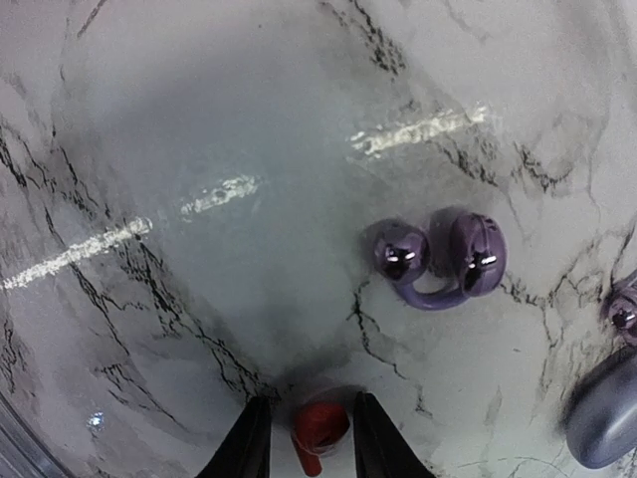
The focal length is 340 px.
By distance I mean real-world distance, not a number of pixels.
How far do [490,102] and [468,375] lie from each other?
0.078 metres

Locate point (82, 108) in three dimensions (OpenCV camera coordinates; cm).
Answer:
(-5.6, -3.2, 6.8)

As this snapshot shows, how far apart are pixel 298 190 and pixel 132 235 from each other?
42mm

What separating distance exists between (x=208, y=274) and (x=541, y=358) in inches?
4.25

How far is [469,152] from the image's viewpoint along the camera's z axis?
0.073m

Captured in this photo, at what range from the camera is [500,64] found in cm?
6.7

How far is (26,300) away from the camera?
8.3 cm

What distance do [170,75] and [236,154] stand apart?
0.024 metres

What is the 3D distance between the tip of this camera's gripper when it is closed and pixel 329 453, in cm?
2.4

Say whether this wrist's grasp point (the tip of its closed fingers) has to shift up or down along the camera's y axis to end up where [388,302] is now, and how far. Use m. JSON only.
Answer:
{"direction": "up", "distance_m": 0.035}

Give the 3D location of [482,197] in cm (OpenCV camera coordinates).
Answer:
(4.2, -1.0, 7.6)

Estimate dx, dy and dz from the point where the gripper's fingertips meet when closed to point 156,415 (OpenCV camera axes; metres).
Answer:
(-0.052, 0.007, 0.002)

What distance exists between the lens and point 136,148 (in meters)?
0.071

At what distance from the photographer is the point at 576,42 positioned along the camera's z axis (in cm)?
6.4

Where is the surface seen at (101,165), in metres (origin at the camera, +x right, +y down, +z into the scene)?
(-0.051, -0.017, 0.072)

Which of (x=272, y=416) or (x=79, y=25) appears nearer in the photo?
(x=79, y=25)

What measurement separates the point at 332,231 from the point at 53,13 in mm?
95

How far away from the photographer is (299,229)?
0.255 ft

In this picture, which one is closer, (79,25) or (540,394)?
(79,25)

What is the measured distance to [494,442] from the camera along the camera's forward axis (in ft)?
0.342

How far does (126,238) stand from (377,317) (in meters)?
0.067

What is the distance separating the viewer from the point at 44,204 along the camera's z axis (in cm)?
7.4

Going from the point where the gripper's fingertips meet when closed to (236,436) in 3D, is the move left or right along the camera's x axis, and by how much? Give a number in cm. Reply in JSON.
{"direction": "left", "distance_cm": 1.8}

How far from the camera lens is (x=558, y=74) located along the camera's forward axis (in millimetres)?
67
